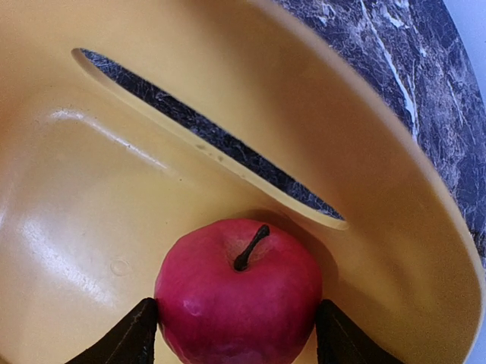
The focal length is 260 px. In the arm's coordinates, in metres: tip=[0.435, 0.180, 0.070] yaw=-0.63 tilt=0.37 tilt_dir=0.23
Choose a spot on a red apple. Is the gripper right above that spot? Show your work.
Red apple: pixel (238, 286)
Where the gripper would land: (237, 314)
Offset right in the image ≈ -0.001 m
Offset up in the image ≈ 0.019 m
Image right, in the arm's axes = (cos(yaw), sin(yaw)) = (cos(-0.63), sin(-0.63)) = (0.808, -0.589)
Image up, in the arm's axes = (-sin(yaw), cos(yaw)) = (0.589, 0.808)
Move = offset right × image right + offset up × image up = -0.001 × (0.808, -0.589) + 0.019 × (0.589, 0.808) = (0.010, 0.016) m
New position = tip + move = (0.435, 0.180) + (0.010, 0.016) = (0.445, 0.196) m
Length of the move = √(0.010² + 0.016²) = 0.019 m
Lined up (within 0.02 m)? 0.019 < 0.02, so yes
